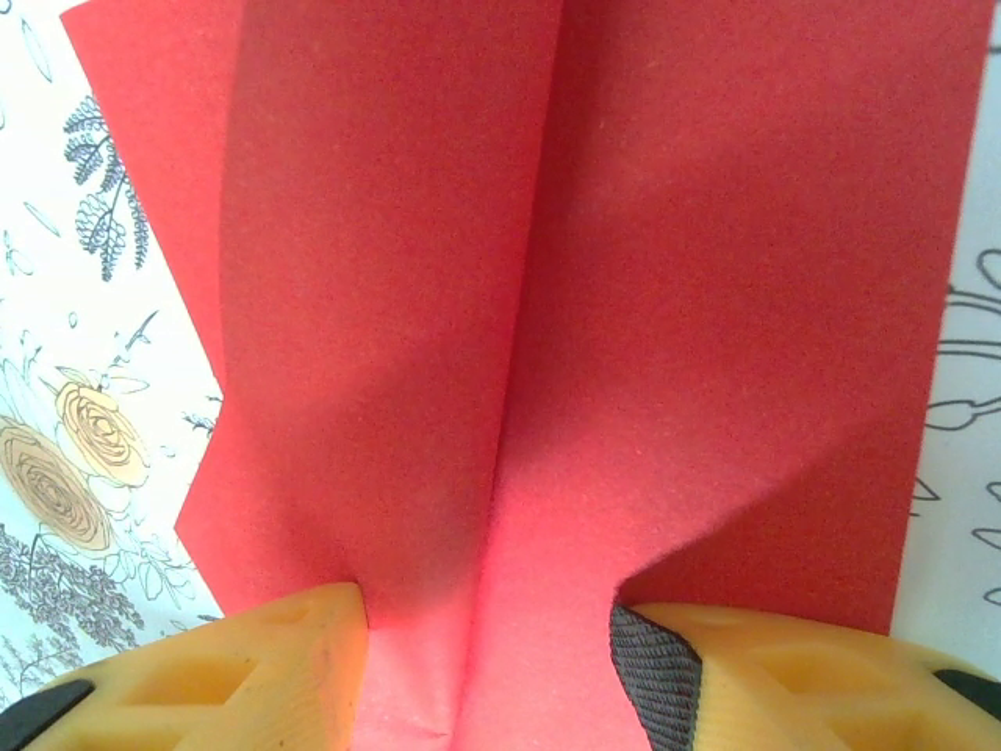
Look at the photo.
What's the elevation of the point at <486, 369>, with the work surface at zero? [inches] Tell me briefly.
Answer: Its height is 0.0 inches.
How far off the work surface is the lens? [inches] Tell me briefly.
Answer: It's 2.4 inches up.
